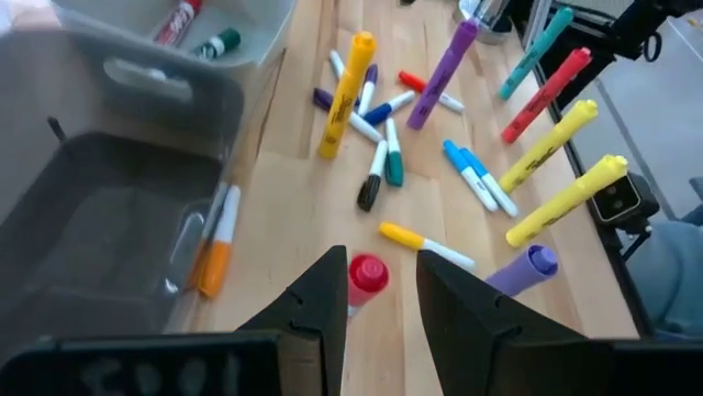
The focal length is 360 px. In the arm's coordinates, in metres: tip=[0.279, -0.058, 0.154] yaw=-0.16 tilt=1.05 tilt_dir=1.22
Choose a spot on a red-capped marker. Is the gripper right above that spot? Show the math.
Red-capped marker: pixel (364, 278)
Spot straight below the gripper: (296, 376)
Gap right in the image ≈ 0.005 m
Gap up in the image ≈ 0.012 m
Image right, in the arm's axes = (cos(yaw), sin(yaw)) = (cos(-0.16), sin(-0.16)) = (0.987, -0.159)
Image up, in the arm's axes = (-sin(yaw), cos(yaw)) = (0.159, 0.987)
Move = gap right * image right + gap up * image up = 0.005 * (0.987, -0.159) + 0.012 * (0.159, 0.987) = (0.007, 0.011) m
Target = tip + move = (0.279, -0.058) + (0.007, 0.011) = (0.286, -0.047) m
Distance to move = sqrt(0.007^2 + 0.011^2) = 0.013 m
Lined up (within 0.02 m)? 0.013 < 0.02, so yes
